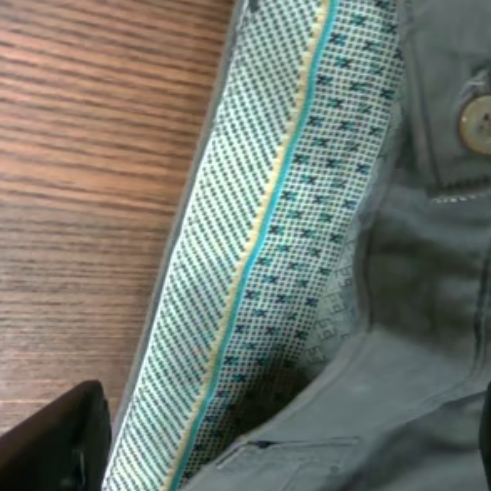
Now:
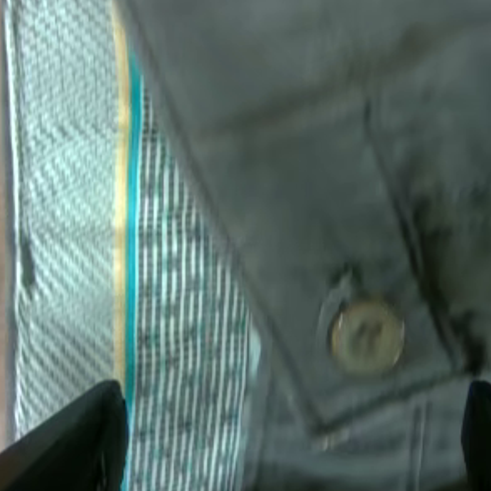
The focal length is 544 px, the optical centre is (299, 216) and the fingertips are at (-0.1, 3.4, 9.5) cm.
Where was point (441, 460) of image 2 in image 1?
out of view
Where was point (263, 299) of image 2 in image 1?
[420, 70]
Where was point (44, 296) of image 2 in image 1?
[263, 17]
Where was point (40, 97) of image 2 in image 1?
out of view
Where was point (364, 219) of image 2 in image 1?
out of view
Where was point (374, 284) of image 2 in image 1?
out of view
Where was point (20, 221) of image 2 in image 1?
out of view
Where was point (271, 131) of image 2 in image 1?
out of view
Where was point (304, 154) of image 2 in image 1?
out of view
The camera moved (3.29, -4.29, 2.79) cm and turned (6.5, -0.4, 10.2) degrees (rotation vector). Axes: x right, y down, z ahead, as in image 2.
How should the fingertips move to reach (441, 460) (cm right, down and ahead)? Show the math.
In image 1: out of view, so can't triangulate
Depth by eye ≈ 13.0 cm
Right of the camera = (x − centre x) × depth / focal length = (441 − 299) × 13.0 / 544 = 3.4 cm
Down from the camera = (y − centre y) × depth / focal length = (460 − 216) × 13.0 / 544 = 5.8 cm
From the fingertips = (right, down, depth) − fingertips = (3.4, 5.8, 13.0) − (-0.1, 3.4, 9.5) = (3.5, 2.4, 3.5) cm
Would closing now pinch that exact spot? no
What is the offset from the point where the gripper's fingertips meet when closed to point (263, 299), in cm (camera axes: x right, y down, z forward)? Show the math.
In image 1: (420, 70)
Lens distortion: small
Without the rotation = (420, 70) rotated by (-6.5, 0.4, -10.2) degrees = (399, 115)
Parallax in y = 115 − 299 = -184 px
Pixels from centre = 115 − 216 = -101 px
Depth = (focal length × move down − pixels from centre × move ahead) / parallax = (544 × (-4.29) − (-101) × 2.79) / (-184) = (-2333.76 − (-281.79)) / (-184) = -2051.97 / (-184) = 11.2 cm
Right of the camera = (x − centre x) × depth / focal length = (263 − 299) × 11.2 / 544 = -0.7 cm
Down from the camera = (y − centre y) × depth / focal length = (299 − 216) × 11.2 / 544 = 1.7 cm
From the fingertips = (right, down, depth) − fingertips = (-0.7, 1.7, 11.2) − (-0.1, 3.4, 9.5) = (-0.6, -1.7, 1.7) cm
Would closing now pinch that exact spot? no
